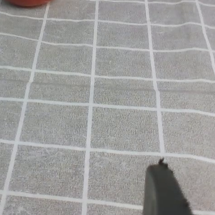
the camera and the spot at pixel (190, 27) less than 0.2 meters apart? No.
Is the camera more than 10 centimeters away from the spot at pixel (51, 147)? Yes.
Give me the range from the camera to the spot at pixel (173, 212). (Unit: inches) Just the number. 3.6
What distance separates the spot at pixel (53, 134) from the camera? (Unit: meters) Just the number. 0.285
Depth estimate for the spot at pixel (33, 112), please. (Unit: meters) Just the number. 0.297
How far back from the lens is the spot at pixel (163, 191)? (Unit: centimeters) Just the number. 9.7
